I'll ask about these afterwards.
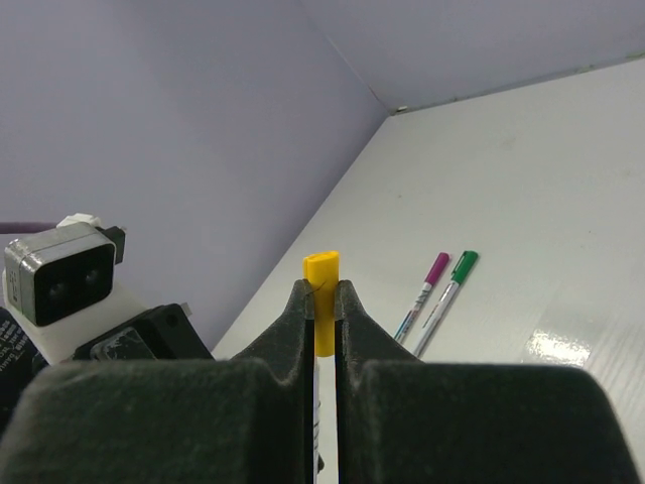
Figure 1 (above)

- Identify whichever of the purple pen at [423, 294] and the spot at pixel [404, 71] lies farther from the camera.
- That would be the spot at pixel [404, 71].
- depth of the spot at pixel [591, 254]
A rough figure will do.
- About 342 mm.
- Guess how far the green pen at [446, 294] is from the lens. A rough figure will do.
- About 417 mm from the camera.
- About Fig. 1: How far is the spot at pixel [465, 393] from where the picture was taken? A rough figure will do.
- 33 mm from the camera.
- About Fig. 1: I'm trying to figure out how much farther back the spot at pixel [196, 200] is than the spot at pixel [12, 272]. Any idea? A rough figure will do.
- About 550 mm.
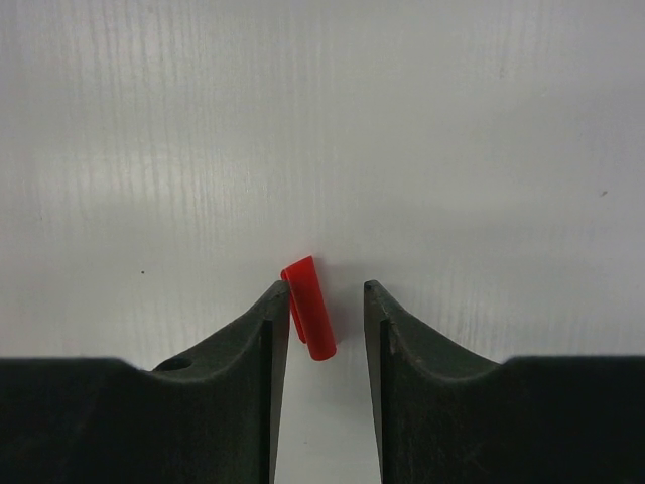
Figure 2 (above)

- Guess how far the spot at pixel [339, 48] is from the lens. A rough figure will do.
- That's 145 mm.
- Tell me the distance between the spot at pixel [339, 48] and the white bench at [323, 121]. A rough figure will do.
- The distance is about 27 mm.
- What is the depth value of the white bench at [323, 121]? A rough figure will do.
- Estimated at 150 mm.
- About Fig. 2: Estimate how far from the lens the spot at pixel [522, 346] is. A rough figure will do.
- Looks like 161 mm.
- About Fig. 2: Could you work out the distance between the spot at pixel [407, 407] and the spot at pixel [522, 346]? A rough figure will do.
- Close to 120 mm.
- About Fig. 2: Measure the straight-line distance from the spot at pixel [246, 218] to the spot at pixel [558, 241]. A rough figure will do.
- Straight line: 123 mm.
